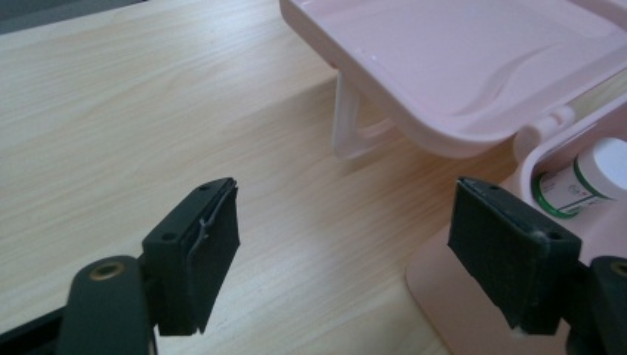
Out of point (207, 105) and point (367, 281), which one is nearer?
point (367, 281)

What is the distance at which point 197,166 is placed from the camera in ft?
0.768

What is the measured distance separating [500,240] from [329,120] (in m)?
0.201

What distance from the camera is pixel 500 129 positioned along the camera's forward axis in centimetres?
14.4

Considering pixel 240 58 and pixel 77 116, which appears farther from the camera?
pixel 240 58

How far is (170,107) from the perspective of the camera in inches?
10.03

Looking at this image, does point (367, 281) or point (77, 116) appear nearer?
point (367, 281)

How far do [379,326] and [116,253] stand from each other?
0.171 m

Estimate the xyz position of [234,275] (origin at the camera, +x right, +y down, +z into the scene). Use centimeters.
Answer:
(-5.0, 6.2, 20.2)

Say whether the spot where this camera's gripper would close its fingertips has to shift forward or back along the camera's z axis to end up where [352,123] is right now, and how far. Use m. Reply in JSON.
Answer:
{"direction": "forward", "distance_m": 0.095}

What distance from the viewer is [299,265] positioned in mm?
210

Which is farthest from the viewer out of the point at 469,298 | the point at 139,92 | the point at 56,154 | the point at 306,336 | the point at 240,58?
the point at 240,58

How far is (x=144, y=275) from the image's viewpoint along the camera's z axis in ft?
0.221

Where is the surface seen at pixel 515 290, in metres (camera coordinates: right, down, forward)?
(0.047, 0.026, 0.074)

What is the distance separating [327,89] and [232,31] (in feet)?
0.357

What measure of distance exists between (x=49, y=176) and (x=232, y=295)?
0.498 ft

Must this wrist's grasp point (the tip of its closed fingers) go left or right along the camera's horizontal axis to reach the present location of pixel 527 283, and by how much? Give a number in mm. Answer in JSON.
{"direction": "right", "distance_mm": 37}

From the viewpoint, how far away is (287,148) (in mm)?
249

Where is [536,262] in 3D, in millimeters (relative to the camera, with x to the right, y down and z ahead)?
(47, 18, 68)

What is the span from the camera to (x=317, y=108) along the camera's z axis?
27.0 centimetres

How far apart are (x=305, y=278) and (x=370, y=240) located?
52mm

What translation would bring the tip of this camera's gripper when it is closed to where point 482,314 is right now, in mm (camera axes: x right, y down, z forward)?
(73, 59, 41)

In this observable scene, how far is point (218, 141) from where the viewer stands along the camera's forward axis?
24.6 cm

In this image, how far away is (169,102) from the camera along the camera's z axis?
0.842 ft

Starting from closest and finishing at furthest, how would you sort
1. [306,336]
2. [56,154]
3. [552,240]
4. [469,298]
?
[552,240], [469,298], [306,336], [56,154]

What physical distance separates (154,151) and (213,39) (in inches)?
4.93

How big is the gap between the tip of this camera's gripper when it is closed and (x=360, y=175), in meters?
0.135
